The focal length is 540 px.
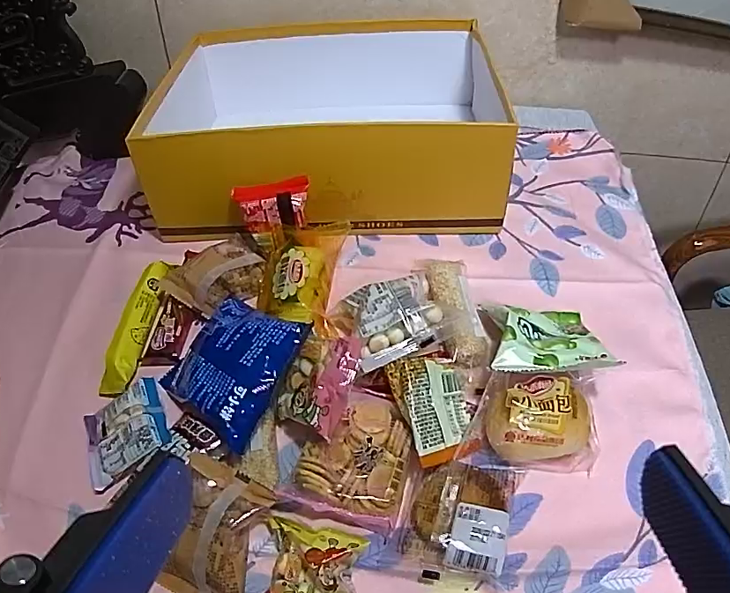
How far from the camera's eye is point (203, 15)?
557mm

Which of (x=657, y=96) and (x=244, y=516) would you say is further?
(x=657, y=96)

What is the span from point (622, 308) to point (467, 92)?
331 millimetres

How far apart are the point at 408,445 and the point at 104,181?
0.471 m

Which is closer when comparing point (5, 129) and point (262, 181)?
point (262, 181)

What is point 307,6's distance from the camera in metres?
0.554

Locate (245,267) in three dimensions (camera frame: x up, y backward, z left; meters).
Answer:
(0.024, -0.436, 0.098)

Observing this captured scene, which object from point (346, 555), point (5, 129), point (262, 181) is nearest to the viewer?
point (346, 555)

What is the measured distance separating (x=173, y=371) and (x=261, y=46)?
38.1 cm

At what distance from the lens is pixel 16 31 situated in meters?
0.469

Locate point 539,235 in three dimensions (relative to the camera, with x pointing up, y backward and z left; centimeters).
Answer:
(5.7, -48.3, -16.0)

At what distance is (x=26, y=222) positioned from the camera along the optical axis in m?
0.542

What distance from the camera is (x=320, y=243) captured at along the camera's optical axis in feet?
1.416

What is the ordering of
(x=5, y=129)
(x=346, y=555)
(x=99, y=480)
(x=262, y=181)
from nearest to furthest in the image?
(x=346, y=555), (x=99, y=480), (x=262, y=181), (x=5, y=129)

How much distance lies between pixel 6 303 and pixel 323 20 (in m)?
0.459

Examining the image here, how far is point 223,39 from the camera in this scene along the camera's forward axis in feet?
1.836

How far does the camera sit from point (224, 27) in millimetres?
573

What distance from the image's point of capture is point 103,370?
410 mm

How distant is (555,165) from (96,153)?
0.547 meters

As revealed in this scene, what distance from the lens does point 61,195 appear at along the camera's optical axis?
55.6 cm

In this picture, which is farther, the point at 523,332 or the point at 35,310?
the point at 35,310

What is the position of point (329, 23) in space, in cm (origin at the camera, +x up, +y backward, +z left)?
(30.1, -54.8, 4.5)

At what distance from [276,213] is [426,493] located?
0.822 ft
